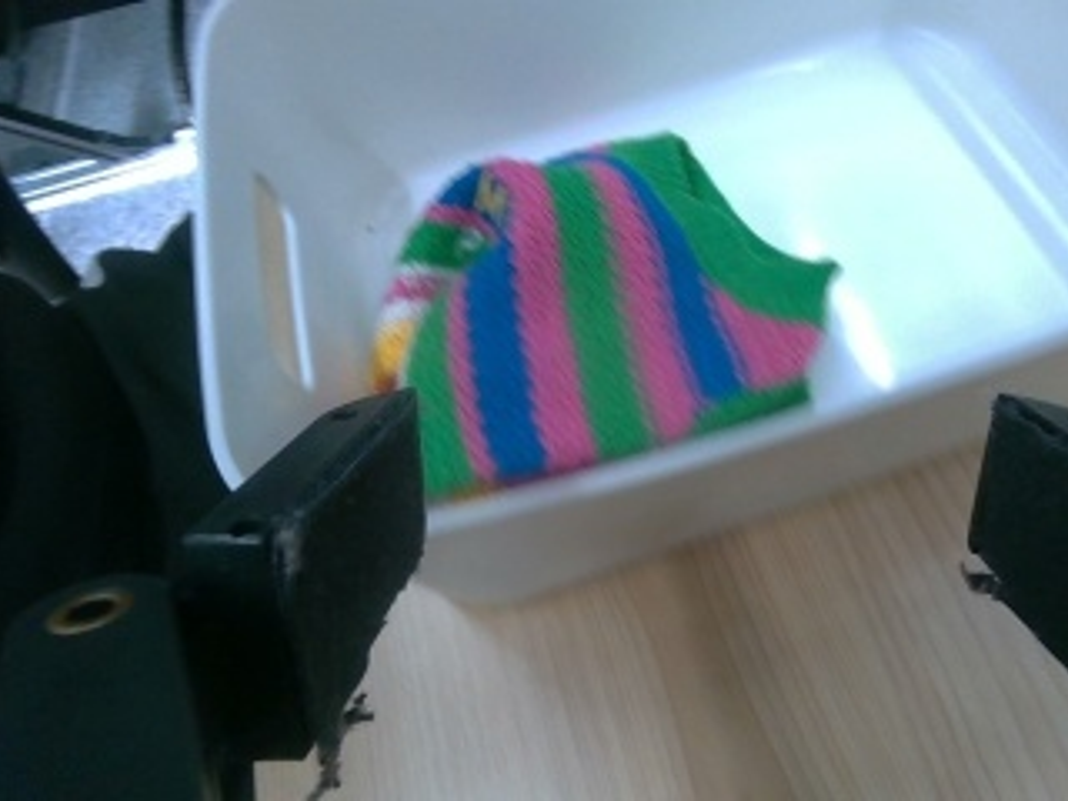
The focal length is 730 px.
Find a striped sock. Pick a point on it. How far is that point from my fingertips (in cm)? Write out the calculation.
Where the fingertips would meet: pixel (683, 455), depth ≈ 11.2 cm
Striped sock: pixel (589, 315), depth ≈ 20.9 cm
Ahead = object depth - fingertip depth = 20.9 - 11.2 = 9.7 cm
Right of the fingertips ≈ -1.9 cm
Down from the fingertips ≈ -3.3 cm
Distance = sqrt(ahead^2 + right^2 + down^2) = sqrt(9.7^2 + (-1.9)^2 + (-3.3)^2) = 10.4 cm
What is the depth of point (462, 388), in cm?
19.9
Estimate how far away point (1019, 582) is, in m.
0.088
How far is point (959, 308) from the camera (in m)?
0.241
